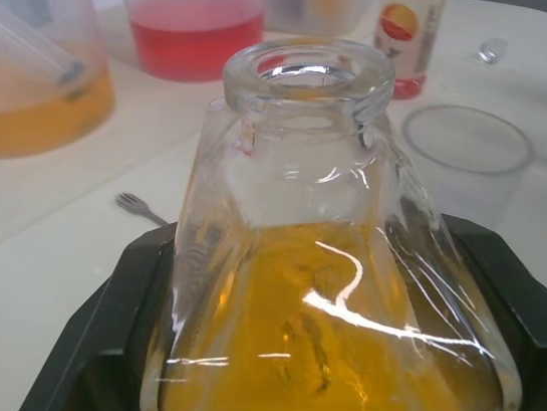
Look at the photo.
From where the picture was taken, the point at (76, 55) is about 14 inches away.
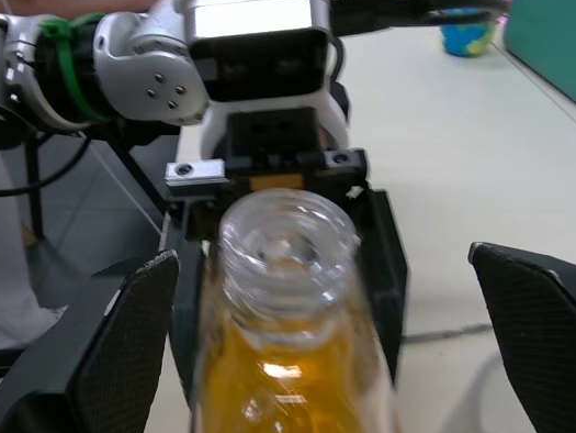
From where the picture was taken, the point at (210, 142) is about 7 inches away.
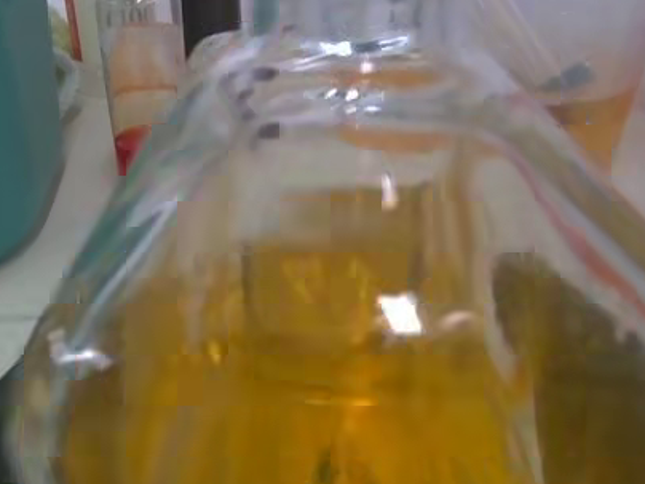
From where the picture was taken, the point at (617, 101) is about 13 inches away.
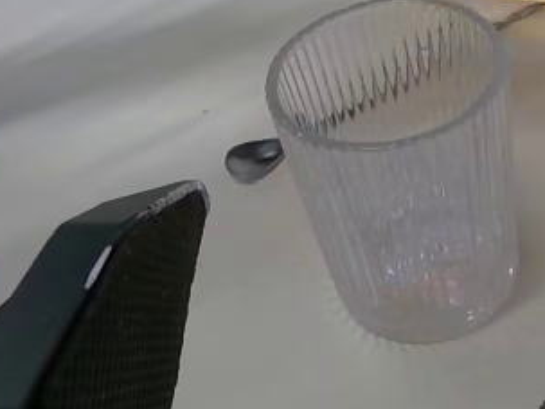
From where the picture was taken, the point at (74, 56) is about 16 inches away.
